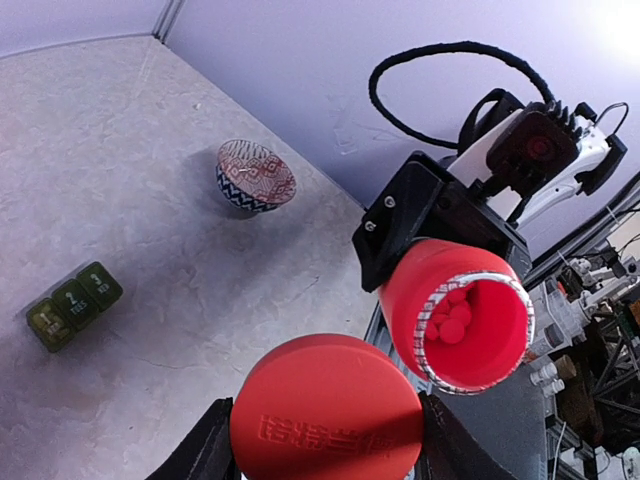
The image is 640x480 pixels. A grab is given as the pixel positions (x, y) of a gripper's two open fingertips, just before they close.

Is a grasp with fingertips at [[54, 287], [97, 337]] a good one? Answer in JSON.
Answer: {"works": true}

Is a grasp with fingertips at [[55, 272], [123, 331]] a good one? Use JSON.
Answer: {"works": true}

